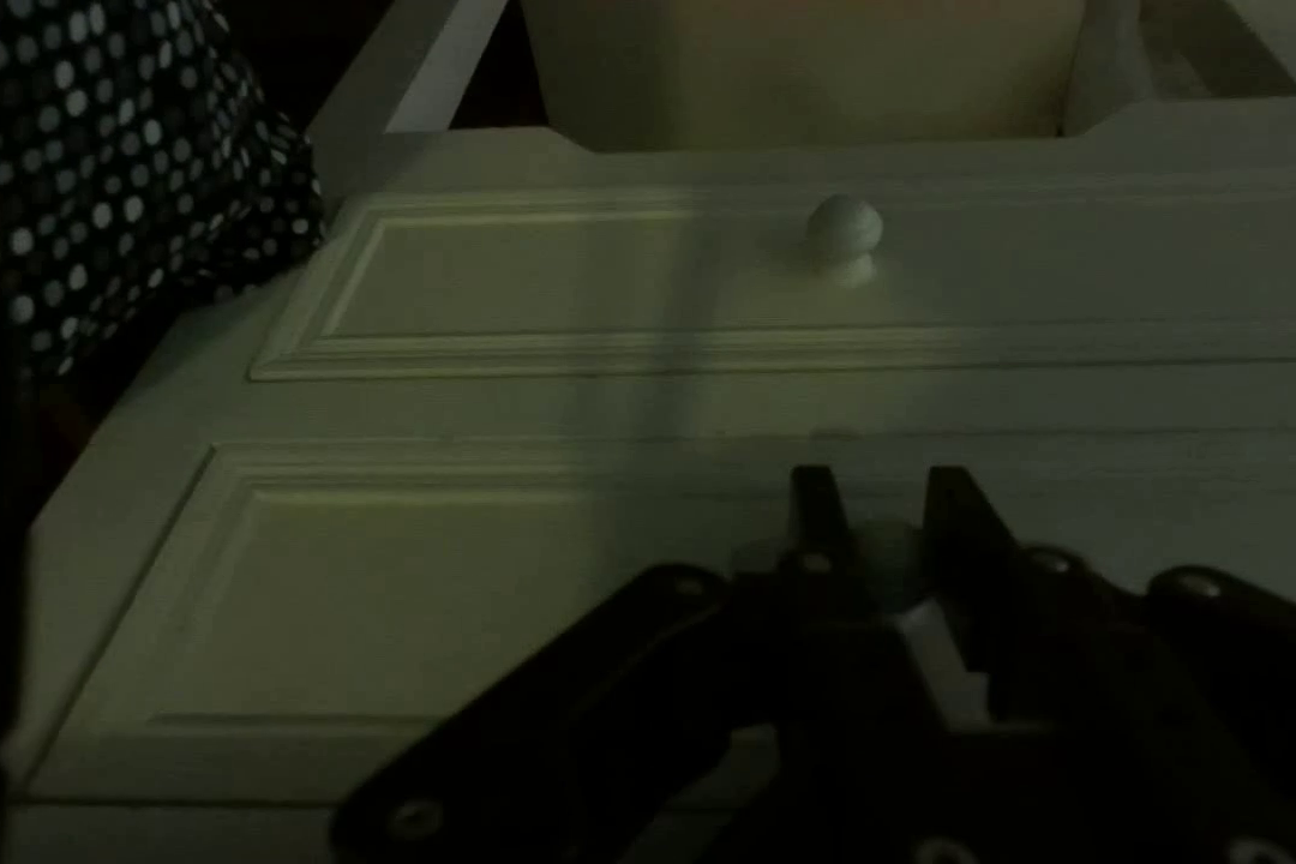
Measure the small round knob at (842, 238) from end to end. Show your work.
Actual span ~ 2.0 cm
Edges: (834, 275), (852, 196)
Span in pixels = sqrt((852 - 834)**2 + (275 - 196)**2) = 81 px
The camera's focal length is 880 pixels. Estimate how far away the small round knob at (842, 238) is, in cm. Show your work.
Depth = focal length * actual span / span in pixels = 880 * 2.0 / 81 = 21.7 cm
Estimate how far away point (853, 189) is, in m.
0.257
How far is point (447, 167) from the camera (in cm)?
27.9
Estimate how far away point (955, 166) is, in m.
0.263
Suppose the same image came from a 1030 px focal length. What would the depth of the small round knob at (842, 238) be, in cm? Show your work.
Depth = focal length * actual span / span in pixels = 1030 * 2.0 / 81 = 25.4 cm
